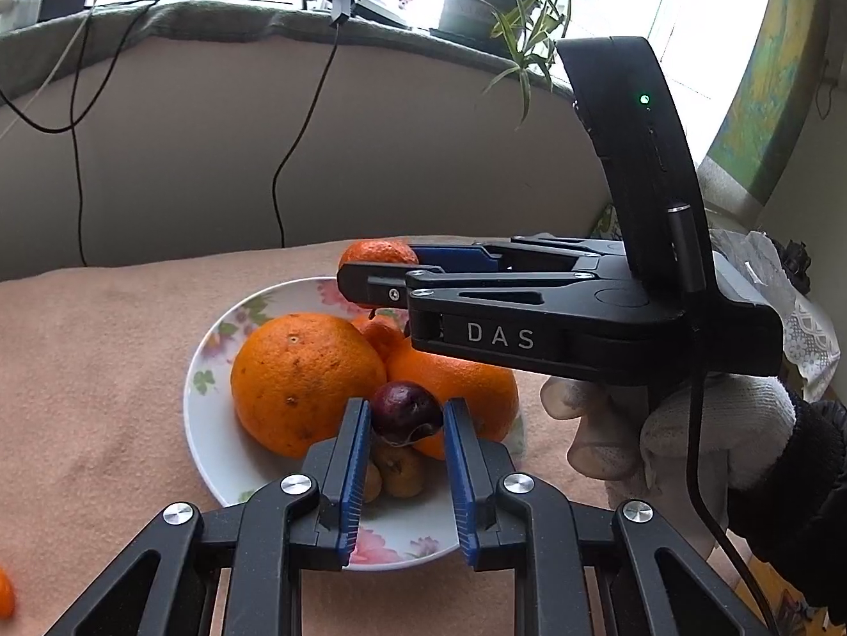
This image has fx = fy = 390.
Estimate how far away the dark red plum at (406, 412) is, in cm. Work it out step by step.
Real span ≈ 2.1 cm
Endpoints: (404, 381), (409, 446)
Span in pixels = √((409 - 404)² + (446 - 381)²) = 65 px
Distance from the camera = focal length · real span / span in pixels = 390 · 2.1 / 65 = 12.6 cm
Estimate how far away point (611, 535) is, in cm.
6.4
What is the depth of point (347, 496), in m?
0.077
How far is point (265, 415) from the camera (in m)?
0.151
